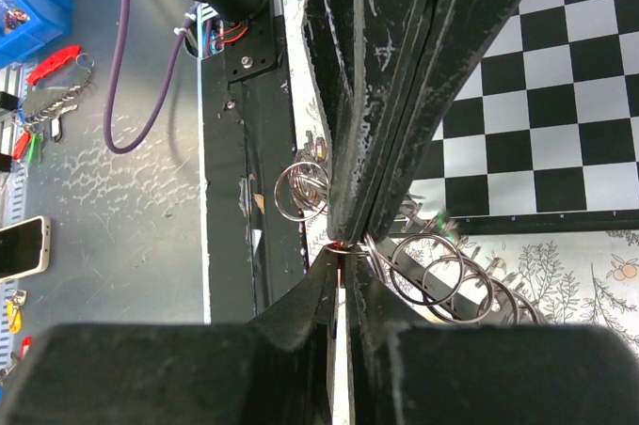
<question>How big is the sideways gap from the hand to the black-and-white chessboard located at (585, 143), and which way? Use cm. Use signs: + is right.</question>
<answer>19.0</answer>
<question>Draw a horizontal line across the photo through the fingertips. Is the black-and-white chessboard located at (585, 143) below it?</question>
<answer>no</answer>
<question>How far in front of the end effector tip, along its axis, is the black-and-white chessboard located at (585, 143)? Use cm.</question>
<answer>15.9</answer>
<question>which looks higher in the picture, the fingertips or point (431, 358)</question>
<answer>the fingertips</answer>
